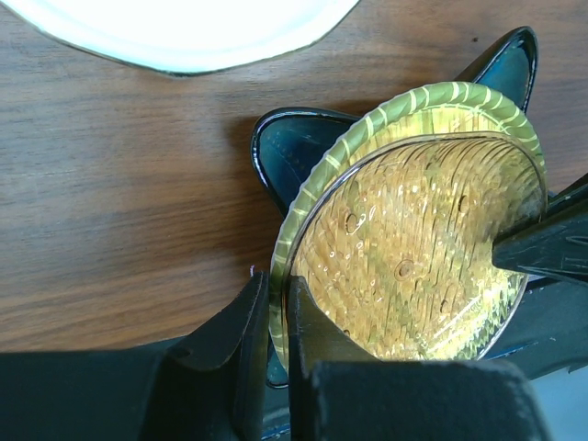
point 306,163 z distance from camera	6.0 inches.
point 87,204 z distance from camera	6.5 inches.
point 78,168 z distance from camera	6.2 inches.
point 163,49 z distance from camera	6.0 inches.
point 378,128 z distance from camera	5.5 inches.
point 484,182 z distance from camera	7.0 inches.
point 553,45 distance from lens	8.9 inches.
